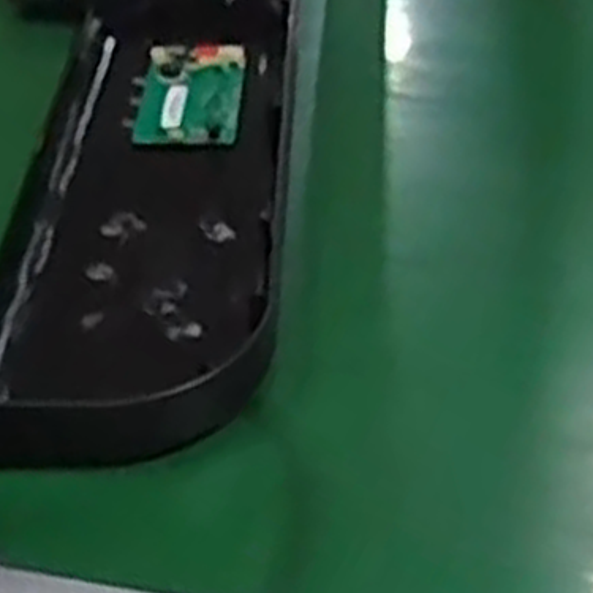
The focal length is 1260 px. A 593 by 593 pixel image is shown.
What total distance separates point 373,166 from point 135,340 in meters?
0.207

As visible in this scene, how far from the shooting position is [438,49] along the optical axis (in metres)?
0.842

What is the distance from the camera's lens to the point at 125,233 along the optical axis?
0.682 m

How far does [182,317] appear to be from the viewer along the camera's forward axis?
24.59 inches

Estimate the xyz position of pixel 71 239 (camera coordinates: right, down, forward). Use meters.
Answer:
(-0.119, -0.030, 0.681)

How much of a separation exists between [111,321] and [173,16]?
34.7 cm

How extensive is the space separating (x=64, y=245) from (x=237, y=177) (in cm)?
11.2

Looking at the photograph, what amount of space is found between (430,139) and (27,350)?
300 millimetres

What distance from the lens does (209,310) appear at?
0.632 meters

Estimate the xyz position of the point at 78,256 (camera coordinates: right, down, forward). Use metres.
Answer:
(-0.114, -0.020, 0.668)

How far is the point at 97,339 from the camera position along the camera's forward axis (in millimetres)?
607

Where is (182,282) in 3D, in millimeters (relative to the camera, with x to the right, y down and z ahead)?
(-58, -7, 648)

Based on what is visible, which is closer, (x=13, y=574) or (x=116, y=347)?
(x=13, y=574)

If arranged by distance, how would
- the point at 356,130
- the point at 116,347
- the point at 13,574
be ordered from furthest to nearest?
the point at 356,130 > the point at 116,347 > the point at 13,574

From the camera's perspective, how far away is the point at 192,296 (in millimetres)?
642

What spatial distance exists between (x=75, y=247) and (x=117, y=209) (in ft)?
0.130

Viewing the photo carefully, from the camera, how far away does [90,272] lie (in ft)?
2.159

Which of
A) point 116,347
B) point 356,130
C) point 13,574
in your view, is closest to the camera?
point 13,574

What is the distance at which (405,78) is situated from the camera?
2.749 ft

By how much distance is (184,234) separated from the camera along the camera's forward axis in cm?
68.1

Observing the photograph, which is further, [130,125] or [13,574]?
[130,125]

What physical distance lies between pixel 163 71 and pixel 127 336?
0.865 feet
